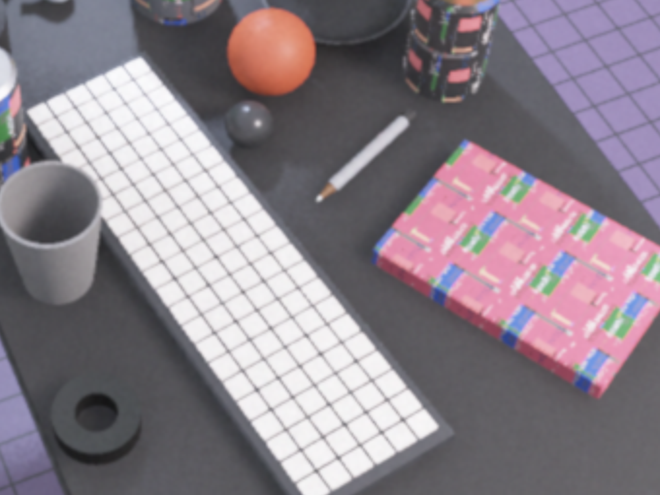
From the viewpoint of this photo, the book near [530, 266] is 1.22 m away.
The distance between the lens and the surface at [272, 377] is 1.15 m.
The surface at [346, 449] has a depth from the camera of 1.12 m.
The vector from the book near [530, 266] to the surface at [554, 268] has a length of 0.02 m.
